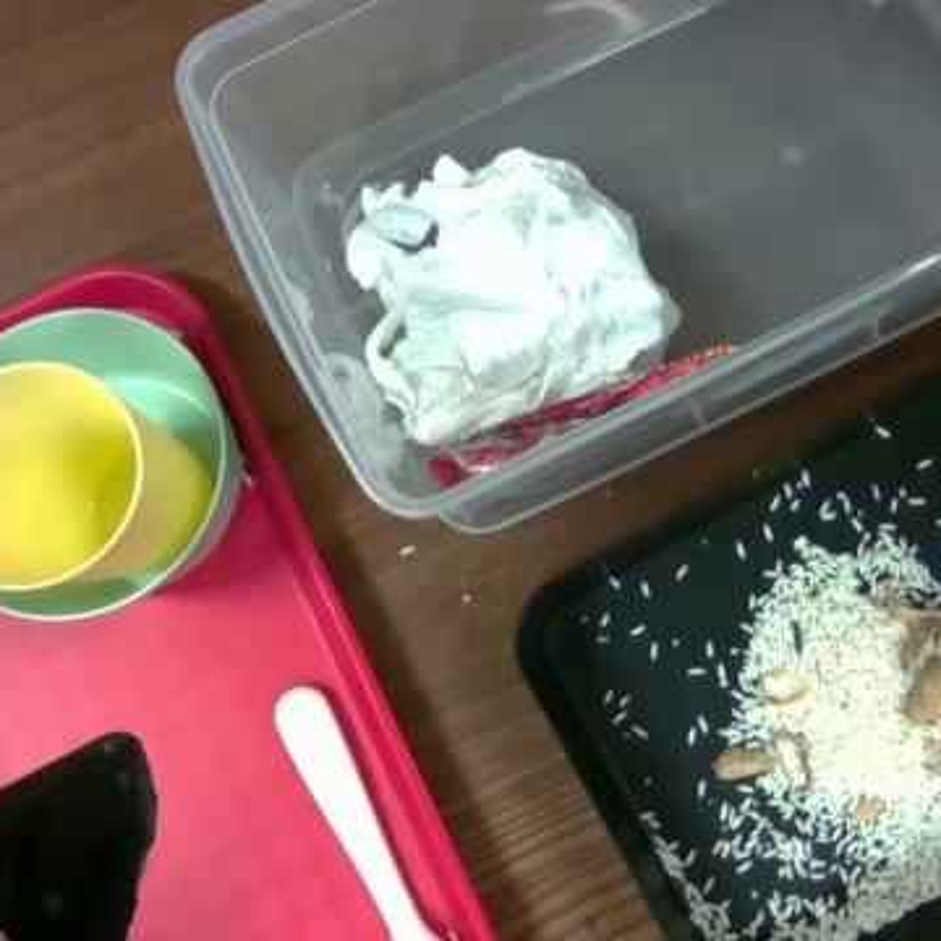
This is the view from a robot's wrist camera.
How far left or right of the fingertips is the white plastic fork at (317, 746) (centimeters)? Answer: left: 9.6
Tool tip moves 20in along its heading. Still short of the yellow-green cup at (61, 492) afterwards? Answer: Nope.
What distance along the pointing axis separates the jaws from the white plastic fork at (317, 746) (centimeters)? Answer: 18.7
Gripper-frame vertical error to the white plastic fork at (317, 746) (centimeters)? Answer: down: 16.8
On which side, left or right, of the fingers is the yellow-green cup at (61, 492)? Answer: left
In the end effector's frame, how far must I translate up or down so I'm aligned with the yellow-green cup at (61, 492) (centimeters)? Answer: down: 7.2
